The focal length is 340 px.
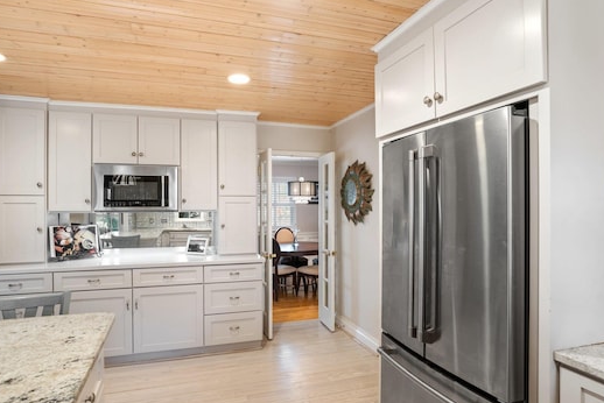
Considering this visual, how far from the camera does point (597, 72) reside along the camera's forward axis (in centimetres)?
131

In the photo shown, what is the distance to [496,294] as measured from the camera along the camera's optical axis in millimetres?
1265

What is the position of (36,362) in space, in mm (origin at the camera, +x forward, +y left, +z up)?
(1038, 873, -531)

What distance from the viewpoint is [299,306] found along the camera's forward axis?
476 cm

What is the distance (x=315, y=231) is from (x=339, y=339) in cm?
453

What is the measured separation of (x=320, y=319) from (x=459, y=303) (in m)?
2.98

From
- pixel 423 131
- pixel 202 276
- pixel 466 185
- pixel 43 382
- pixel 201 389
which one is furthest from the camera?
pixel 202 276

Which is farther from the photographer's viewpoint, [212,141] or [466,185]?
[212,141]

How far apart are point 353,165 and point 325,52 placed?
1635mm

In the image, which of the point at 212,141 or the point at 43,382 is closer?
the point at 43,382

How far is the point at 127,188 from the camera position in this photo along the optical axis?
3.20 metres

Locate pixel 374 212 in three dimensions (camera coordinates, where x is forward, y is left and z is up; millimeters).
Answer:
(3316, -696, -112)

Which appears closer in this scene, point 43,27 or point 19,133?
point 43,27

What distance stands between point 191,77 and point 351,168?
6.21ft

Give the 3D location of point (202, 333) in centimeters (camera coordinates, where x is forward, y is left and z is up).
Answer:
(312, 96, -127)

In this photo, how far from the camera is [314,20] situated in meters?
1.80

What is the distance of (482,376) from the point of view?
1.31m

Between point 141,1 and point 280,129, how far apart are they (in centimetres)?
248

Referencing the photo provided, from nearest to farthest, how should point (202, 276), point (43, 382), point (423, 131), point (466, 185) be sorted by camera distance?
point (43, 382) → point (466, 185) → point (423, 131) → point (202, 276)

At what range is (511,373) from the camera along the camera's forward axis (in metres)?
1.23

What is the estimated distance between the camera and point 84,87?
8.83 feet

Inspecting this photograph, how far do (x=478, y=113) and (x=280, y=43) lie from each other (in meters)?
1.20

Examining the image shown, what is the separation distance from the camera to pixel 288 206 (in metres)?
7.92
